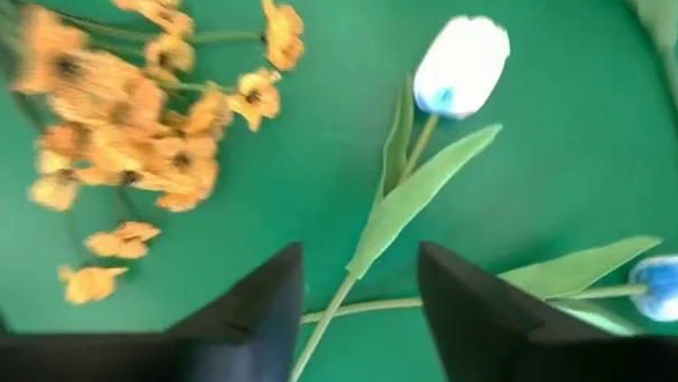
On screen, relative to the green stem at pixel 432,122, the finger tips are lower.
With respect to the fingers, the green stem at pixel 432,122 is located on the right.
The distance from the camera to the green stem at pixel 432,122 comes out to 19 cm.
